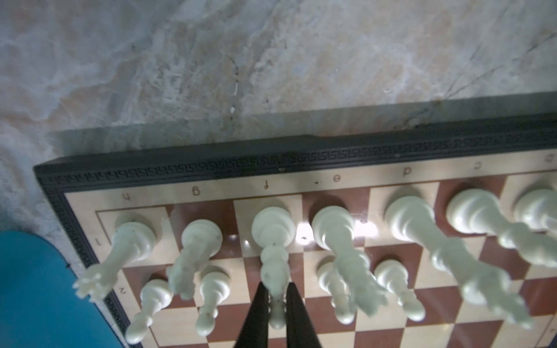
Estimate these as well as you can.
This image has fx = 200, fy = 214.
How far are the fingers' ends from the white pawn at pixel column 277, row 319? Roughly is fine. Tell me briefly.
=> Around 2cm to the white pawn at pixel column 277, row 319.
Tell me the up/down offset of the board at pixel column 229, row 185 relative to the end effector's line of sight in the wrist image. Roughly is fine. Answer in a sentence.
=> Shift 5cm up to line up.
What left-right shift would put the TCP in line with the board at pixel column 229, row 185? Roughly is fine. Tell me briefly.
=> 2cm to the left or so.
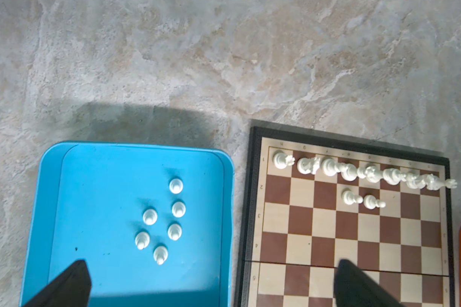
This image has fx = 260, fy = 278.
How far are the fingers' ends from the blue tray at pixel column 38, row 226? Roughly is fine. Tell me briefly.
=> Around 21cm to the blue tray at pixel column 38, row 226.
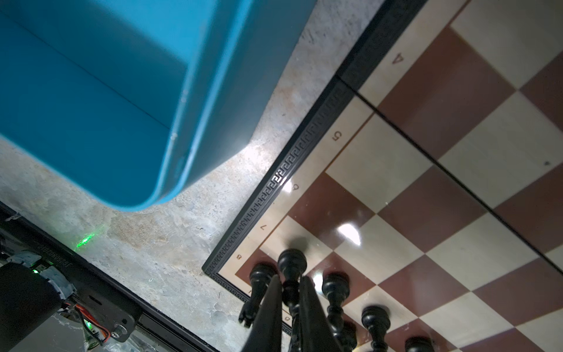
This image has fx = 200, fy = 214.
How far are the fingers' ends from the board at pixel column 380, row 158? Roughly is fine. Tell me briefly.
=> Around 7cm to the board at pixel column 380, row 158.
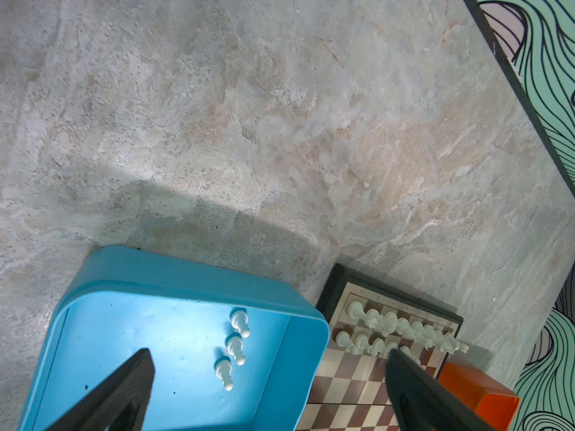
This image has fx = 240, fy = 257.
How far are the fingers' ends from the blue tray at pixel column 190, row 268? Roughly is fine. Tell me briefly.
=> Around 11cm to the blue tray at pixel column 190, row 268.
